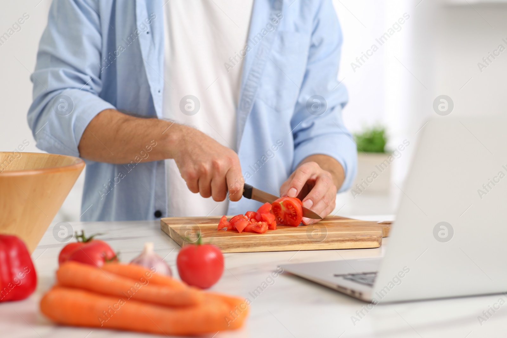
The overall length of the blurred foreground vegetable at (x=138, y=301) works out to 17.1 cm.
The nearer to the camera, of the blurred foreground vegetable at (x=138, y=301) and the laptop keyboard, is the blurred foreground vegetable.
